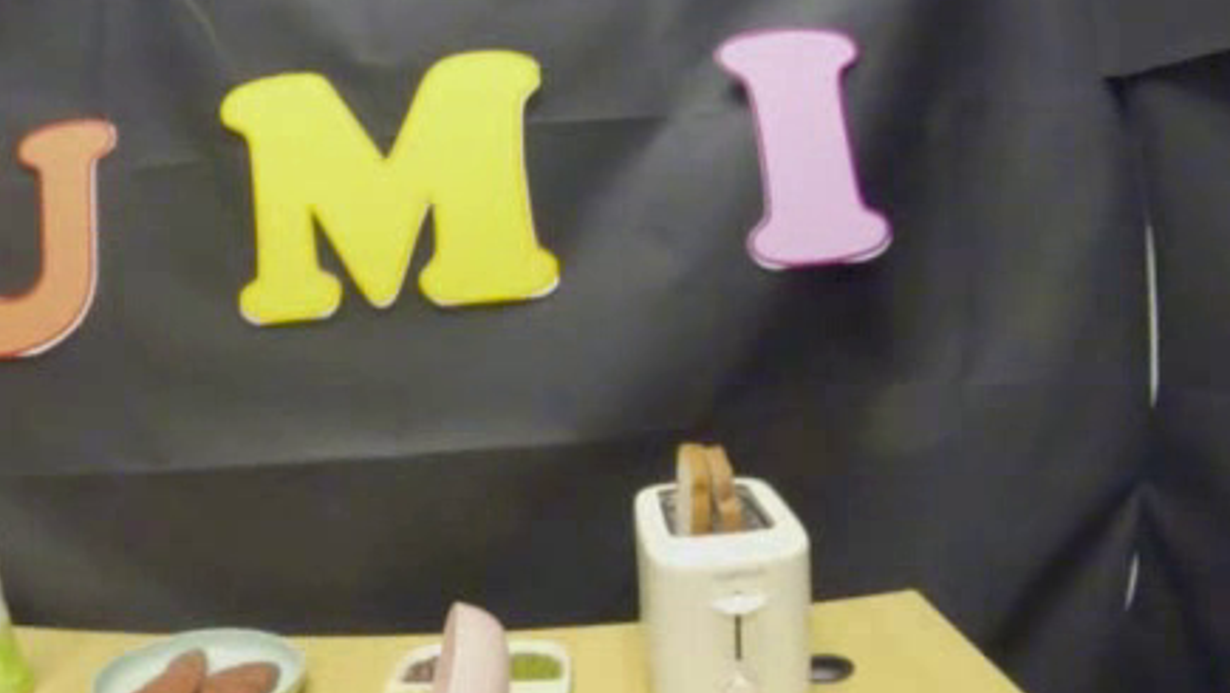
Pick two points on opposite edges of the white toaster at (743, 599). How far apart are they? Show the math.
Real span ≈ 12.7 cm
Opposite edges: (639, 606), (808, 595)
Span in the image = √((808 − 639)² + (606 − 595)²) = 169 px
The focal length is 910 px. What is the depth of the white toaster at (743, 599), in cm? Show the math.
Distance from the camera = focal length × real span / span in the image = 910 × 12.7 / 169 = 68.4 cm
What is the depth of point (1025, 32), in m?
0.933
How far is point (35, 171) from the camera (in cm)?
93.0
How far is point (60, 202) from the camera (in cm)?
93.9
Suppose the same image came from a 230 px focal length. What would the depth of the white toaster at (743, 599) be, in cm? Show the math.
Distance from the camera = focal length × real span / span in the image = 230 × 12.7 / 169 = 17.3 cm
